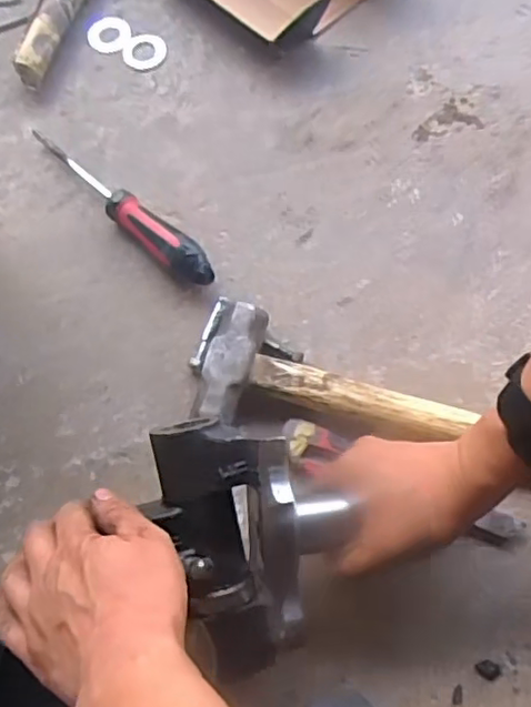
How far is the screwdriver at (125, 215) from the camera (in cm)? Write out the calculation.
Edge pixels: (33, 130), (211, 285)
Real size across the line of sight ≈ 20.8 cm
Apparent size = √((211 - 33)² + (285 - 130)²) = 236 px
Focal length ≈ 670 px
Depth = focal length · real size / apparent size = 670 · 20.8 / 236 = 59.1 cm
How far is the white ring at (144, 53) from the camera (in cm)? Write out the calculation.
Edge pixels: (122, 53), (167, 53)
Real size across the line of sight ≈ 4.4 cm
Apparent size = 167 - 122 = 45 px
Depth = focal length · real size / apparent size = 670 · 4.4 / 45 = 65.5 cm
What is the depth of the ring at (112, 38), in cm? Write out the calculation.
Edge pixels: (86, 35), (131, 35)
Real size across the line of sight ≈ 4.4 cm
Apparent size = 131 - 86 = 45 px
Depth = focal length · real size / apparent size = 670 · 4.4 / 45 = 65.5 cm
